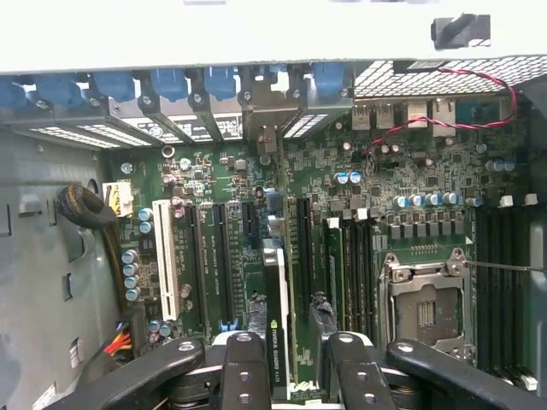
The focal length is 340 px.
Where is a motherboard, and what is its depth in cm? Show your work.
Position in the image: (369, 221)
Opposite edges: (127, 287), (518, 221)
Span in pixels = √((518 - 127)² + (287 - 221)²) = 397 px
True span ≈ 30.5 cm
Distance from the camera = focal length · true span / span in pixels = 340 · 30.5 / 397 = 26.1 cm
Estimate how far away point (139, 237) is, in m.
0.245
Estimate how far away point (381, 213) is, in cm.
26.0
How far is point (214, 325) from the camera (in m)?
0.255
